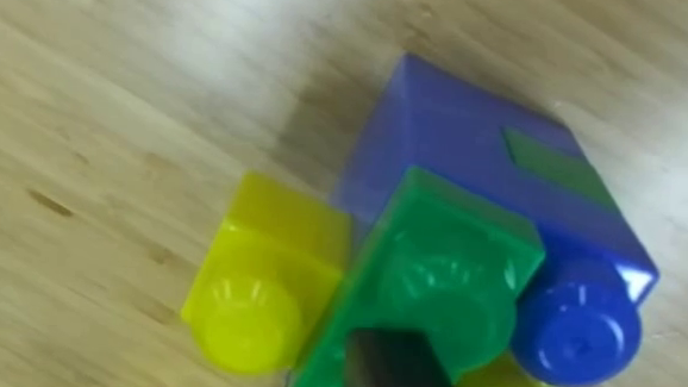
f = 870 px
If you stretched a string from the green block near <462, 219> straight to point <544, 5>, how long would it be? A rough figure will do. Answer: 6 inches
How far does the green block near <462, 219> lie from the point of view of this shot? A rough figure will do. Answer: 7 inches
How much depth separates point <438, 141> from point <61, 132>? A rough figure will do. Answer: 4 inches
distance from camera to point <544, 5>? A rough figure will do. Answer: 11 inches
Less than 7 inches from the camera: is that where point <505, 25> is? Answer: No
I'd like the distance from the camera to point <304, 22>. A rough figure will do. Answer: 12 inches
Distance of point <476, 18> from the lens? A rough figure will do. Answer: 11 inches
